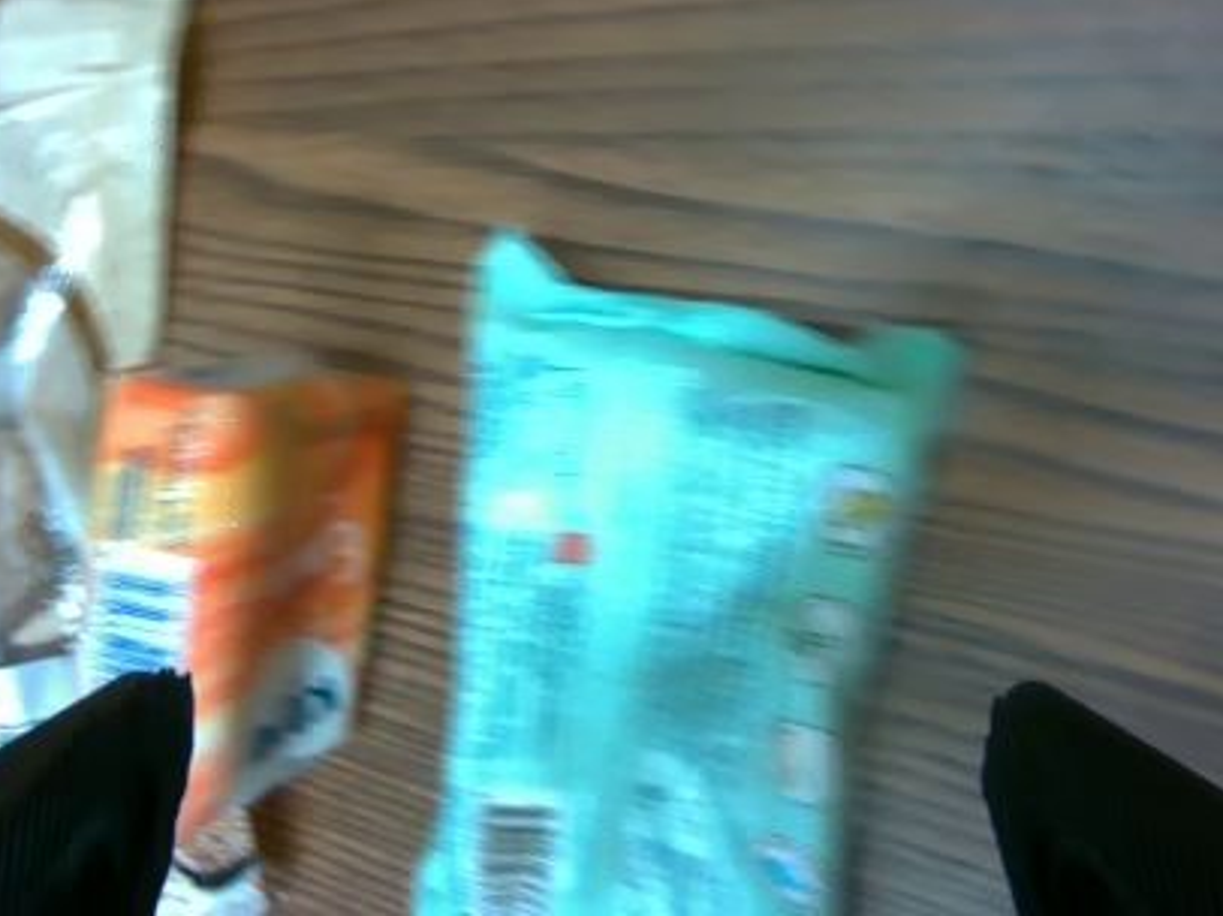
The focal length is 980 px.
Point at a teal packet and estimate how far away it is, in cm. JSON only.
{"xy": [700, 438], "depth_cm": 14.4}
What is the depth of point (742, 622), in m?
0.146
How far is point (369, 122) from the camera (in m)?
0.195
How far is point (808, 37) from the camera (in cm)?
16.3
